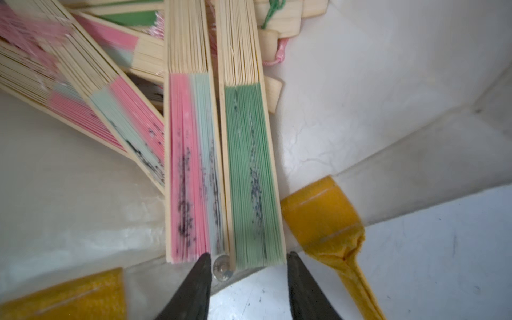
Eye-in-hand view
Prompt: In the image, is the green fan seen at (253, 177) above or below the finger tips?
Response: In the image, the green fan seen at (253, 177) is above the finger tips.

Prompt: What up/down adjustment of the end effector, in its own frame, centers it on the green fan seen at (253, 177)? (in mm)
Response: Move 30 mm up.

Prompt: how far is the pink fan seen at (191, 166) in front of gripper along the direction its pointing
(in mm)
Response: About 30 mm along the axis.

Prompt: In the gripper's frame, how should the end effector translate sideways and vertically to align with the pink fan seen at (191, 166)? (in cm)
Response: It's 3.5 cm to the left and 3.8 cm up in the gripper's frame.

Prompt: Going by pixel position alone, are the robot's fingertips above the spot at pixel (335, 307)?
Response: Yes.

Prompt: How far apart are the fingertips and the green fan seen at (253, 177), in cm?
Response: Estimated at 4.3 cm.

